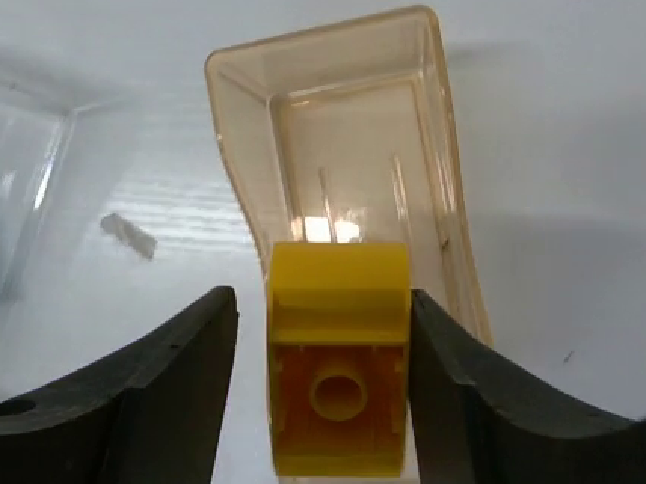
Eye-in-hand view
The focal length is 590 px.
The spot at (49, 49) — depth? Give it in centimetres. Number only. 28.1
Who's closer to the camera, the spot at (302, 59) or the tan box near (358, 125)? spot at (302, 59)
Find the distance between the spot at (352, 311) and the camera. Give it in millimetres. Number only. 126
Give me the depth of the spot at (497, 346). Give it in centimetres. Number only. 25.3
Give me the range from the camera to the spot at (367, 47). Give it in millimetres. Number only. 230
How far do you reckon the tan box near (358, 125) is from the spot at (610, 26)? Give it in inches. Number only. 4.4
